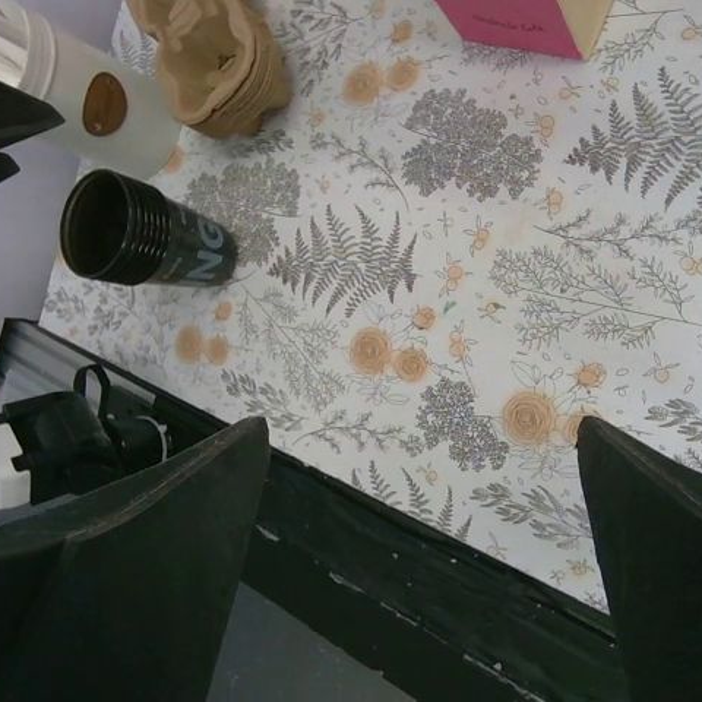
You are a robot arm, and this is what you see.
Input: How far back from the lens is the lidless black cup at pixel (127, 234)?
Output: The lidless black cup at pixel (127, 234) sits about 44.2 cm away.
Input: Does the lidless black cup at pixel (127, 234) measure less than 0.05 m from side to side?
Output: no
